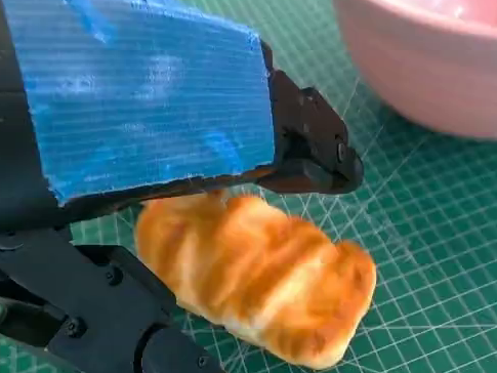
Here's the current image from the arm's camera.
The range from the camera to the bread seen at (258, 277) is 15.8 cm.
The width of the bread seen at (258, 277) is 5.4 cm.
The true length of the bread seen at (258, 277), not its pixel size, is 10.4 cm.
